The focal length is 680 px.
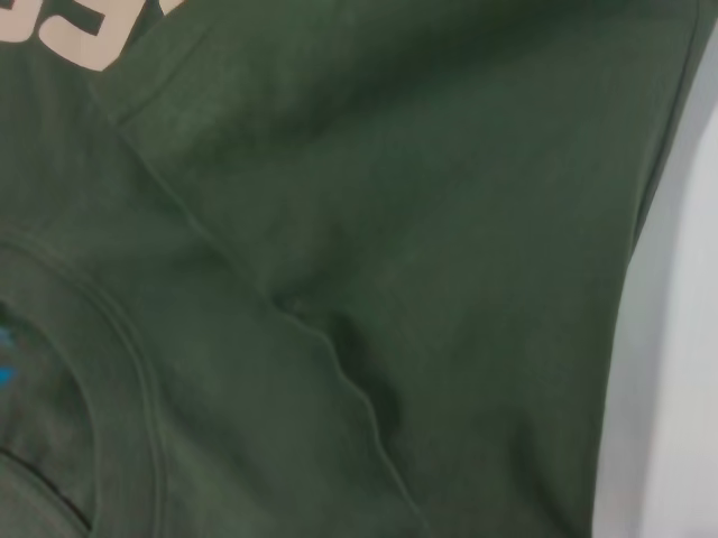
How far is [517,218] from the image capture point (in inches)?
8.58

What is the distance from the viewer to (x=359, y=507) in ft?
0.713

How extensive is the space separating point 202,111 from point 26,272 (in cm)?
9.0

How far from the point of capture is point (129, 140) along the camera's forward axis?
0.820 ft

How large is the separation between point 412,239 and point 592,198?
0.190ft

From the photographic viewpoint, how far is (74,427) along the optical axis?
238 millimetres

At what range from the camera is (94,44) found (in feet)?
0.855

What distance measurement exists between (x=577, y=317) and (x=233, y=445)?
0.118 metres

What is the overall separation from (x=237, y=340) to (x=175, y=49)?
10.4cm

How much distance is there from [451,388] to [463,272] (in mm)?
37

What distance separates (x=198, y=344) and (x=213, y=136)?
0.235 feet

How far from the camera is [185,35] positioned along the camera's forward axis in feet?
0.788

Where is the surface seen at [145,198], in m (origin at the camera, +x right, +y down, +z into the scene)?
(-0.080, -0.026, 0.248)

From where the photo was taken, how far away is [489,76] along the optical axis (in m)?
0.223

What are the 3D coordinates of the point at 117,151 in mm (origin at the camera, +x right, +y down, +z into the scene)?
(-92, -44, 252)

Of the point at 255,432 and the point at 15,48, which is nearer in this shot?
the point at 255,432

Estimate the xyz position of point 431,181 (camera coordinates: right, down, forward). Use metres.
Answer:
(0.022, -0.029, 0.224)

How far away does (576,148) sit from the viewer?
217mm

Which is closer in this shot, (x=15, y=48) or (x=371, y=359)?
(x=371, y=359)

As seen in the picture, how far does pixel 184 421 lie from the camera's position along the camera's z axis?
9.04 inches
